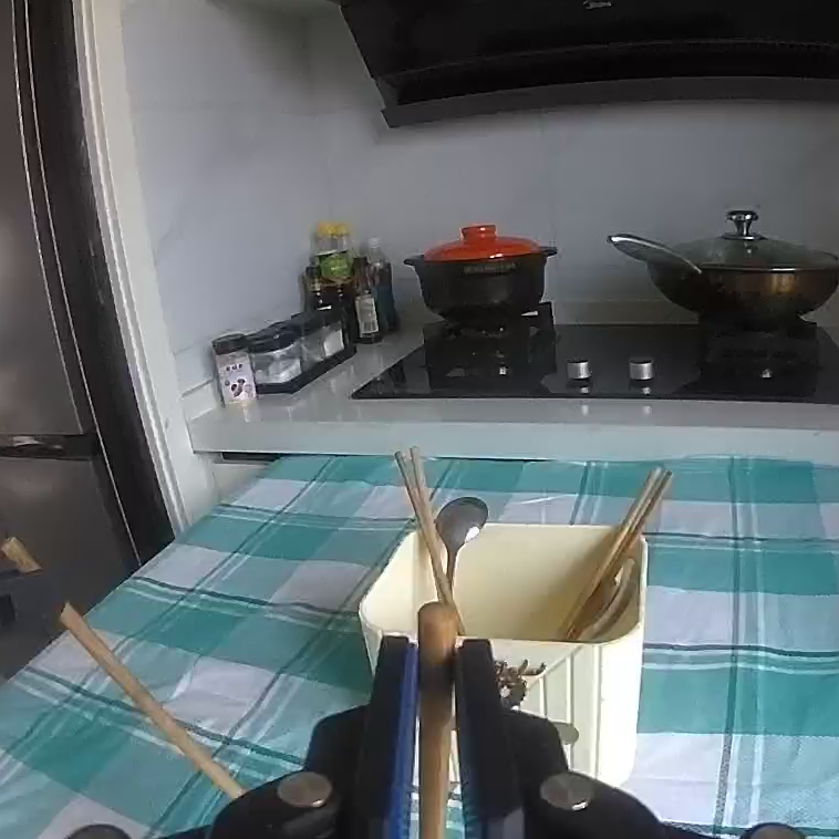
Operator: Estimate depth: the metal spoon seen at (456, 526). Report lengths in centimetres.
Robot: 47 centimetres.
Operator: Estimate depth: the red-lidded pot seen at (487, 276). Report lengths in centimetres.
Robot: 100 centimetres.
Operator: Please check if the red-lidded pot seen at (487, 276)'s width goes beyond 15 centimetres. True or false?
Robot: True.
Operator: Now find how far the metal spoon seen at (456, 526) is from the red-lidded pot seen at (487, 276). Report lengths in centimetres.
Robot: 64 centimetres.
